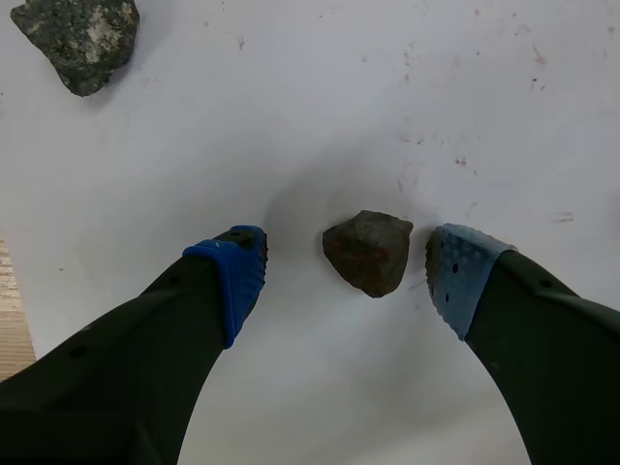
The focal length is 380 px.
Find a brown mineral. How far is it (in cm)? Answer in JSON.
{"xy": [370, 250], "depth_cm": 10.0}
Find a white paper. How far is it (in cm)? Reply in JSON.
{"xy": [505, 107], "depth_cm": 10.1}
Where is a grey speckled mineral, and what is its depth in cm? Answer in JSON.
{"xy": [77, 38], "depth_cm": 8.5}
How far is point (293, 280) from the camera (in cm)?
12.6
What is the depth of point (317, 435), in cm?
15.4
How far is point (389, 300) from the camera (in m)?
0.127
